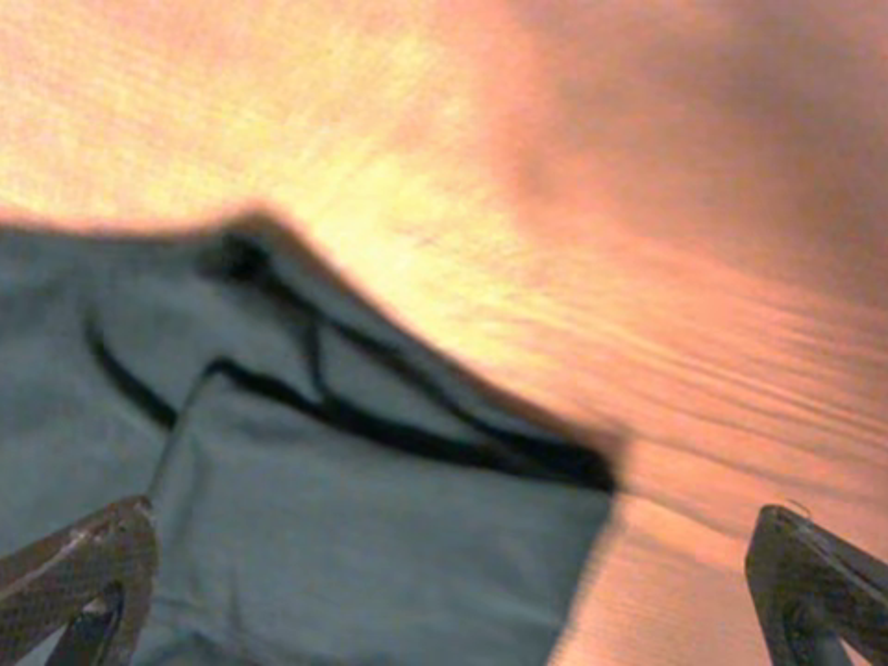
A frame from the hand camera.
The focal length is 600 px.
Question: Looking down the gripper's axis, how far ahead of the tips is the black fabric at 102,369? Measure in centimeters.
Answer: About 15.9 centimeters.

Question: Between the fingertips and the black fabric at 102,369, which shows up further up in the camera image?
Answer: The black fabric at 102,369 is further up in the camera image.

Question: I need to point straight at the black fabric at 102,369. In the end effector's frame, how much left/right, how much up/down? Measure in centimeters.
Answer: Shift 15.5 centimeters to the left and 5.3 centimeters down.

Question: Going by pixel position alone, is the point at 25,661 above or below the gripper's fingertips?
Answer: The point at 25,661 appears below the gripper's fingertips in the photo.

